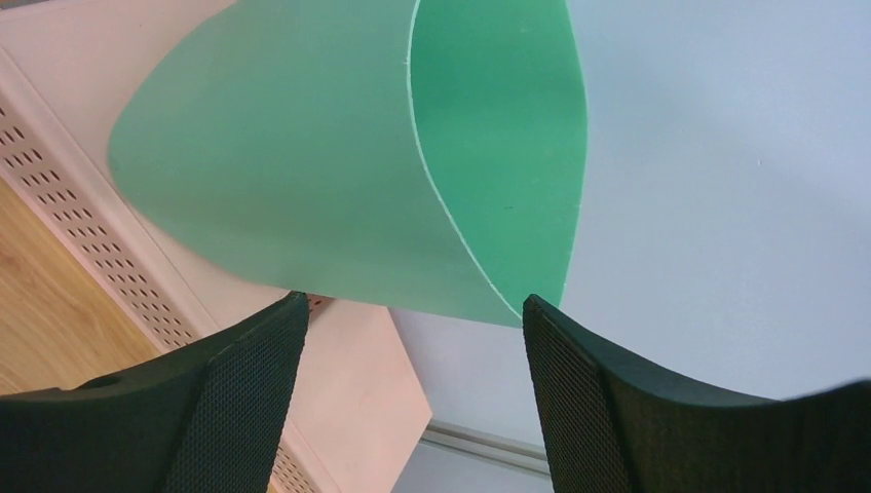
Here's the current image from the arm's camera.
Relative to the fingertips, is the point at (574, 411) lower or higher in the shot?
In the shot, the point at (574, 411) appears lower than the fingertips.
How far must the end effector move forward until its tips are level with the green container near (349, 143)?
Close to 63 mm.
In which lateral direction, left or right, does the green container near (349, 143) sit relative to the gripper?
It's left for the green container near (349, 143).
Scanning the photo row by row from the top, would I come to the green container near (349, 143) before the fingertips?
Yes.
